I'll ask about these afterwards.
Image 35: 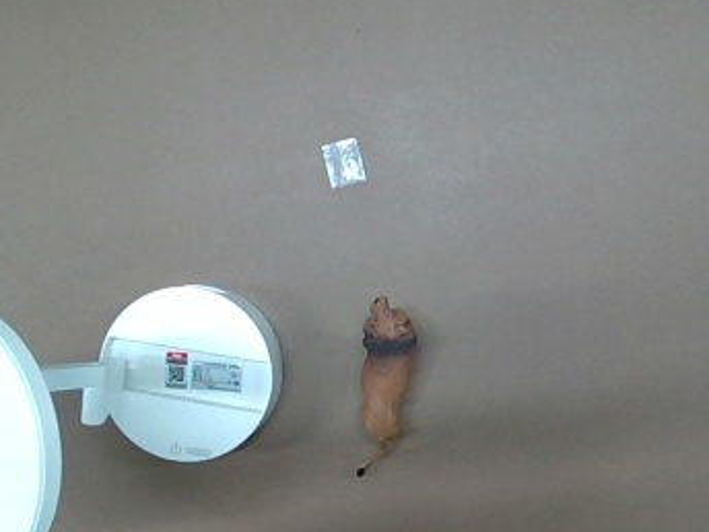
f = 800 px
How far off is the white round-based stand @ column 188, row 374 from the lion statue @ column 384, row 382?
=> 137 millimeters
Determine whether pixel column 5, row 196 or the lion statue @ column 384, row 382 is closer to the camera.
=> the lion statue @ column 384, row 382
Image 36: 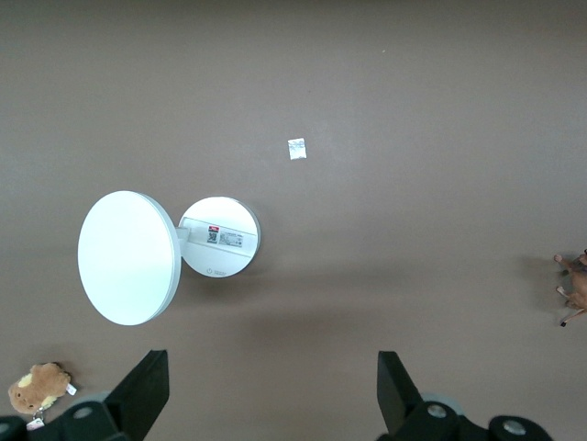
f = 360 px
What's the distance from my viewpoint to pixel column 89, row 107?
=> 541 millimeters
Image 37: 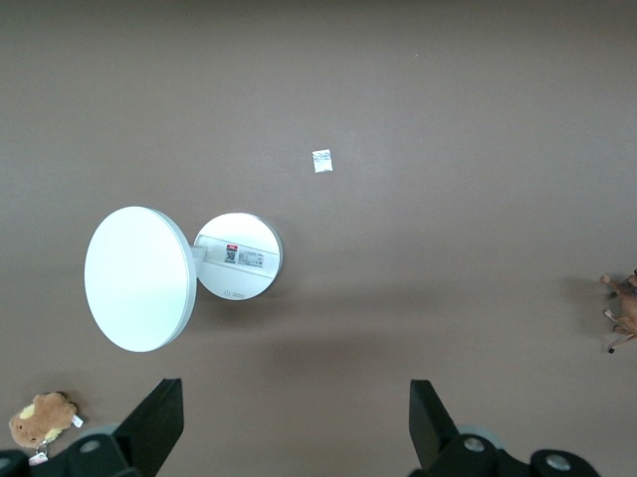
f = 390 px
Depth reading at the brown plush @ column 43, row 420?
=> 540 millimeters
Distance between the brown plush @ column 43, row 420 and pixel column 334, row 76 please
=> 635 millimeters
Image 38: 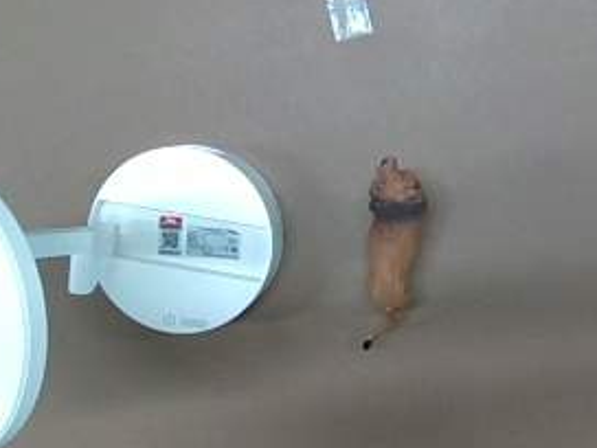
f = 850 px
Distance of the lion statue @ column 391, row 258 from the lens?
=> 501 millimeters
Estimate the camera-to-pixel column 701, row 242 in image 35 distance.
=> 530 millimeters
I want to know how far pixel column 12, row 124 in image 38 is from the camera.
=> 588 millimeters
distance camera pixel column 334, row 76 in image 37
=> 533 millimeters
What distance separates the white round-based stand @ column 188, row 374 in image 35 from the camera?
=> 538 millimeters
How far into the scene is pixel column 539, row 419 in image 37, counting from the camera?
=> 563 millimeters
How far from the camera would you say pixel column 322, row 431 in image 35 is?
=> 557 millimeters
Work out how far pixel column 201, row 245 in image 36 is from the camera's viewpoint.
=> 523 millimeters
